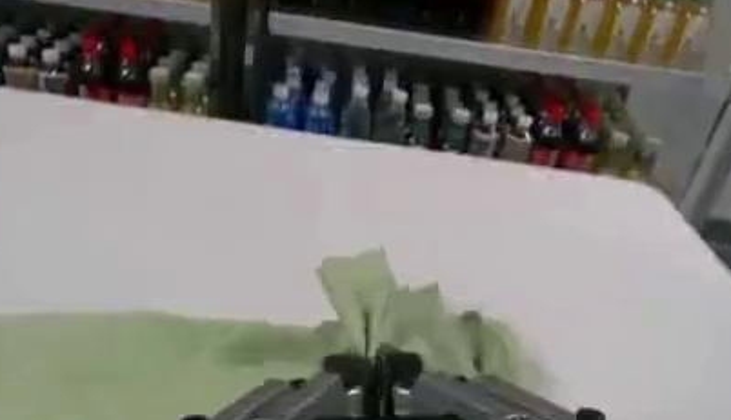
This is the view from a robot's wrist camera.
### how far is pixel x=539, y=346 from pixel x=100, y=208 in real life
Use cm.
28.4cm.

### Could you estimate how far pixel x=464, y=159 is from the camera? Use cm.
53.7cm.

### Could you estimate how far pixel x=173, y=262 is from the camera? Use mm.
351mm.

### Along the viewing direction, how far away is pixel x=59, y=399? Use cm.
25.2cm.

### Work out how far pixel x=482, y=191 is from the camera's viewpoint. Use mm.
493mm.

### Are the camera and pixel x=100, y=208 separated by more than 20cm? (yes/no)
Yes.

